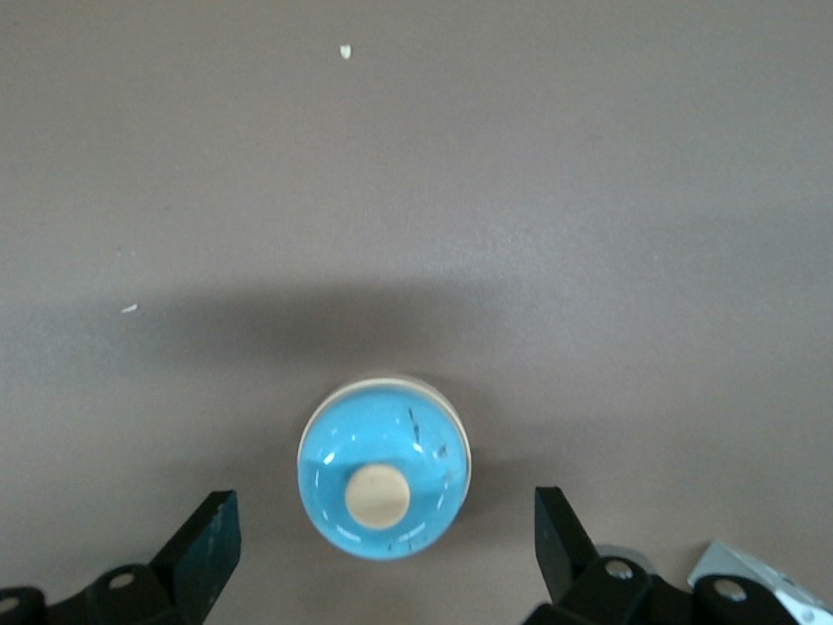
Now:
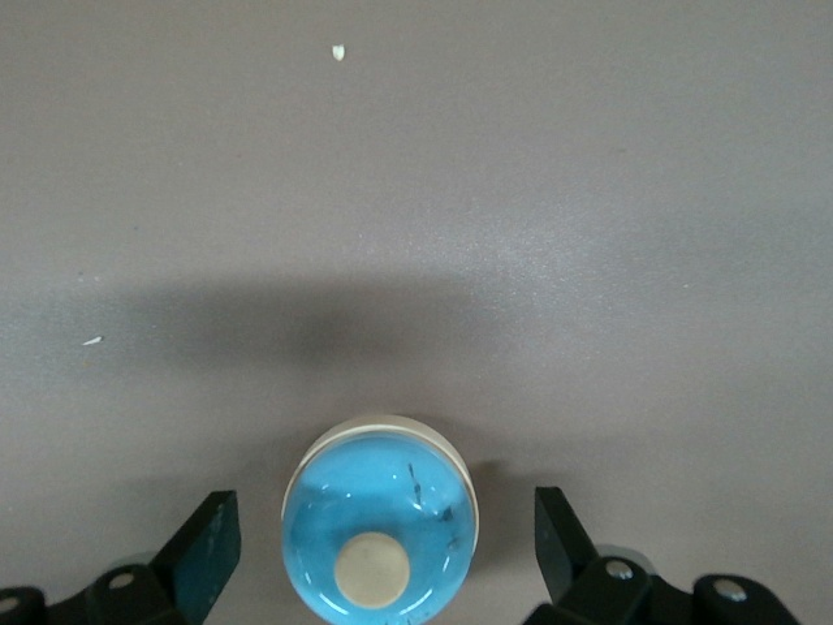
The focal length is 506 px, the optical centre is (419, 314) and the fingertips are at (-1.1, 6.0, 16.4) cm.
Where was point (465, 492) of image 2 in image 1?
[458, 435]
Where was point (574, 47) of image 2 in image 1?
[555, 45]
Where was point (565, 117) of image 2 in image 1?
[547, 108]
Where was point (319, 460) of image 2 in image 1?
[329, 410]
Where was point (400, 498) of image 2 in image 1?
[401, 439]
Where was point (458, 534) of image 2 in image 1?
[452, 468]
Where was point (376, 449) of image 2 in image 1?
[380, 399]
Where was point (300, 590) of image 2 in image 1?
[318, 526]
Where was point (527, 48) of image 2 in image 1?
[513, 46]
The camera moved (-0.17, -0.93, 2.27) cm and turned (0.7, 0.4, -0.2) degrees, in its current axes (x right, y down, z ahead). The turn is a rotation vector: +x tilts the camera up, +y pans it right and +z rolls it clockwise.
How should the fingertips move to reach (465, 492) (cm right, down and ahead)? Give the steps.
Same point in image 1: (458, 435)
Lens distortion: small
Corrected for the turn = (458, 435) rotated by (-0.7, -0.4, 0.2) degrees = (454, 442)
Parallax in y = 442 - 492 = -50 px
Pixels from centre = 442 - 314 = 128 px
Depth = (focal length * move down - pixels from centre * move ahead) / parallax = (506 * (-0.93) - 128 * 2.27) / (-50) = (-470.58 - 290.56) / (-50) = -761.14 / (-50) = 15.2 cm
Right of the camera = (x - centre x) * depth / focal length = (465 - 419) * 15.2 / 506 = 1.4 cm
Down from the camera = (y - centre y) * depth / focal length = (492 - 314) * 15.2 / 506 = 5.3 cm
From the fingertips = (right, down, depth) - fingertips = (1.4, 5.3, 15.2) - (-1.1, 6.0, 16.4) = (2.5, -0.7, -1.2) cm
Between the fingers? maybe
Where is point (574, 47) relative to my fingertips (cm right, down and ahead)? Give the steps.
Same point in image 1: (555, 45)
Lens distortion: small
Corrected for the turn = (555, 45) rotated by (-0.7, -0.4, 0.2) degrees = (551, 54)
Parallax in x = 551 - 574 = -23 px
Pixels from centre = 551 - 419 = 132 px
Depth = (focal length * move right - pixels from centre * move ahead) / parallax = (506 * (-0.17) - 132 * 2.27) / (-23) = (-86.02 - 299.64) / (-23) = -385.66 / (-23) = 16.8 cm
Right of the camera = (x - centre x) * depth / focal length = (574 - 419) * 16.8 / 506 = 5.1 cm
Down from the camera = (y - centre y) * depth / focal length = (47 - 314) * 16.8 / 506 = -8.9 cm
From the fingertips = (right, down, depth) - fingertips = (5.1, -8.9, 16.8) - (-1.1, 6.0, 16.4) = (6.2, -14.9, 0.4) cm
Between the fingers? no
